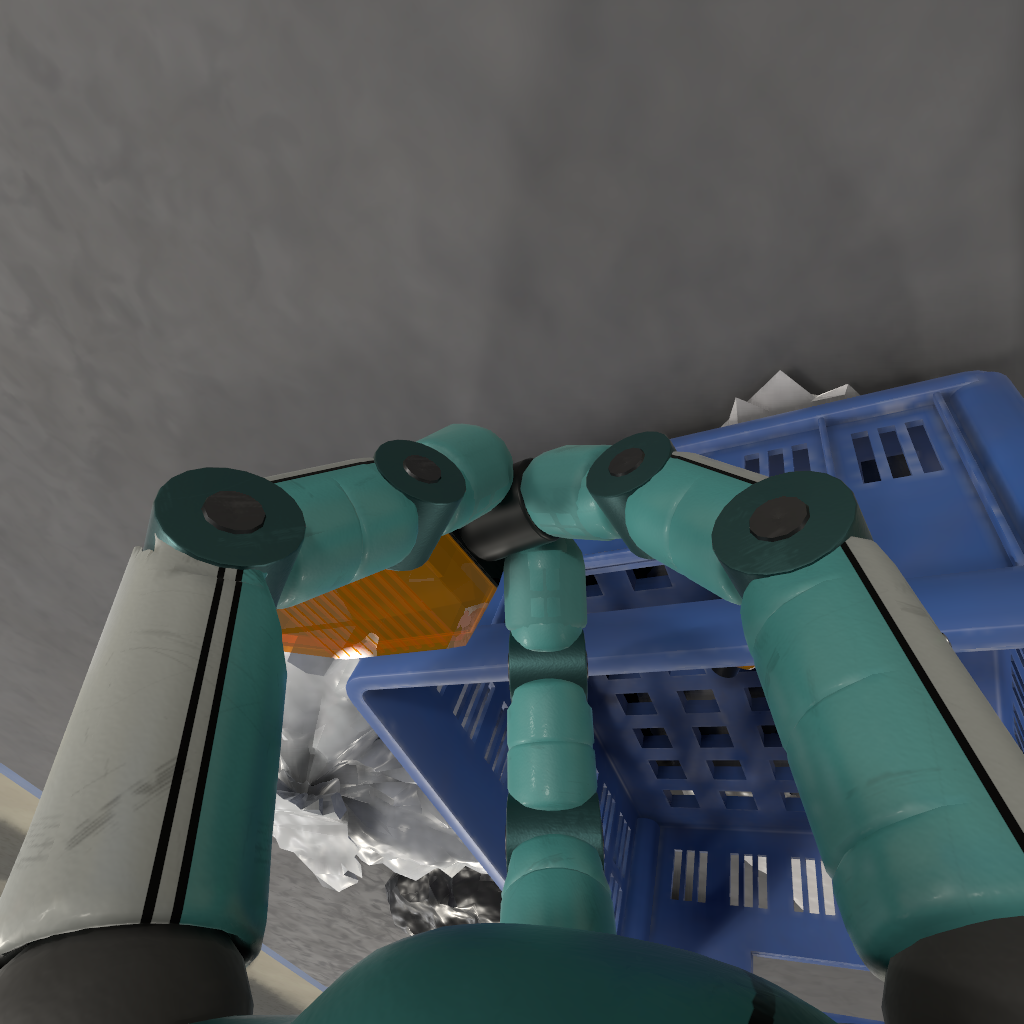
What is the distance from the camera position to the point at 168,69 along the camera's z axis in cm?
30.8

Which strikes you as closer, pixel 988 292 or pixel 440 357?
pixel 988 292

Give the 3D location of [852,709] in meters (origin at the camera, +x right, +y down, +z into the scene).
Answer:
(0.032, 0.018, 0.060)

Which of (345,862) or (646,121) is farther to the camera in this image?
(345,862)

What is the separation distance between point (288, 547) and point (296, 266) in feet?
1.057

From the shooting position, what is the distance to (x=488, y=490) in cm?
12.3

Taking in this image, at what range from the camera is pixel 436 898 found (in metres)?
0.745

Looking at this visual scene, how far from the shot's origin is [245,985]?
5.1 cm

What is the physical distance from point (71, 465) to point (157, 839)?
0.544 metres

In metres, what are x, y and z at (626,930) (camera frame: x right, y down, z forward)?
(0.092, 0.335, 0.516)

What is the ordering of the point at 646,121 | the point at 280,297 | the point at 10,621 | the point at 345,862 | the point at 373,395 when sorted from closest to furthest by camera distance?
1. the point at 646,121
2. the point at 280,297
3. the point at 373,395
4. the point at 345,862
5. the point at 10,621

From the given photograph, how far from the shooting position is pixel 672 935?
0.515 metres

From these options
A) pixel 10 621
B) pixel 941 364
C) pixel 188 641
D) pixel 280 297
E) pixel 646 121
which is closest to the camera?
pixel 188 641

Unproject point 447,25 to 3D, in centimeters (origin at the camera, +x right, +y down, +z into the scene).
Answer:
(-2.8, -20.8, 27.6)

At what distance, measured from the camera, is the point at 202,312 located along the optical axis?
15.24 inches

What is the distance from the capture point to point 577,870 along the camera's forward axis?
0.374ft

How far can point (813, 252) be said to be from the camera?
0.992 ft

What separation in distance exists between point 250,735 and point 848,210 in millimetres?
327

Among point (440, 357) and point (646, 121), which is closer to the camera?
point (646, 121)

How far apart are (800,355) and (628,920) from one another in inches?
17.95

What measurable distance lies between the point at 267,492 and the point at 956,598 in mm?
206

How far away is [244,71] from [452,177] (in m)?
0.107

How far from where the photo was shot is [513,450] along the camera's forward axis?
1.330 ft
